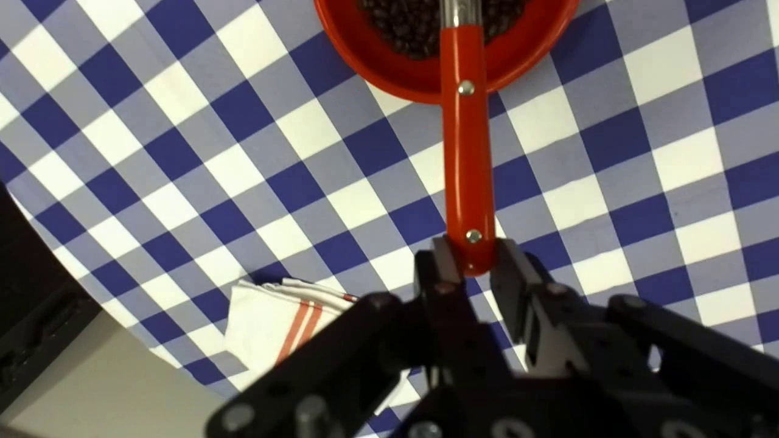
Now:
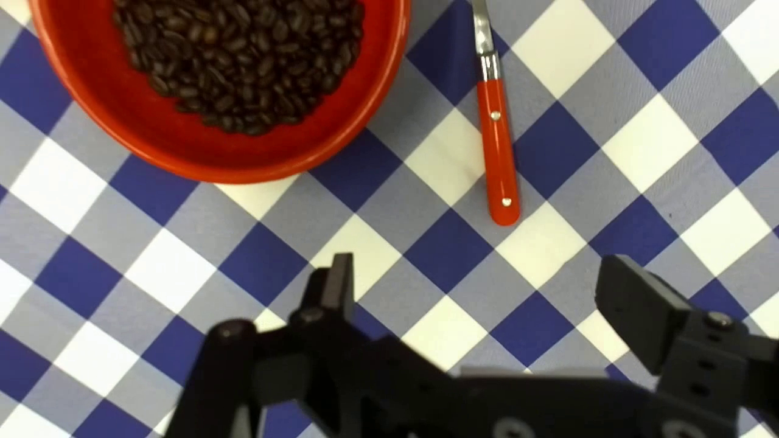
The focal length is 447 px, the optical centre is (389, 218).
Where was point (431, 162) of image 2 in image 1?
[525, 117]
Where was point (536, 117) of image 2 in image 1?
[616, 113]
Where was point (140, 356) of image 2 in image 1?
[267, 181]
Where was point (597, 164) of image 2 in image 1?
[643, 161]
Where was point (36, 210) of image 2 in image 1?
[230, 54]
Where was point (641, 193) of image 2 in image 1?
[663, 192]
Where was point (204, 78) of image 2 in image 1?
[396, 7]
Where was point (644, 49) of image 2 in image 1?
[718, 91]
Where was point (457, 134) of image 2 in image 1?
[555, 104]
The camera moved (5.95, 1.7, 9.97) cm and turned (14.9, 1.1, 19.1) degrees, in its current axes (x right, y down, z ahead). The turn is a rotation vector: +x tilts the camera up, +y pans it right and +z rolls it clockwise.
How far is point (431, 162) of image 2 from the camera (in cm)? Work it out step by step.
Same point in image 1: (525, 117)
Lens distortion: small
Without the rotation = (525, 117) rotated by (-14.9, -1.1, -19.1) degrees = (491, 197)
Shift in x = 491 − 431 = 60 px
Pixels from centre = 491 − 389 = 102 px
Depth = (focal length × move right − pixels from centre × move ahead) ÷ shift = (447 × 5.95 − 102 × 9.97) ÷ 60 = (2659.65 − 1016.94) ÷ 60 = 1642.71 ÷ 60 = 27.4 cm
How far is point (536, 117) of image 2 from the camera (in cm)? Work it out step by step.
Same point in image 1: (616, 113)
Lens distortion: small
Without the rotation = (616, 113) rotated by (-14.9, -1.1, -19.1) degrees = (570, 166)
Shift in y = 166 − 117 = 49 px
Pixels from centre = 166 − 218 = -52 px
Depth = (focal length × move down − pixels from centre × move ahead) ÷ shift = (447 × 1.7 − (-52) × 9.97) ÷ 49 = (759.9 − (-518.44)) ÷ 49 = 1278.34 ÷ 49 = 26.1 cm
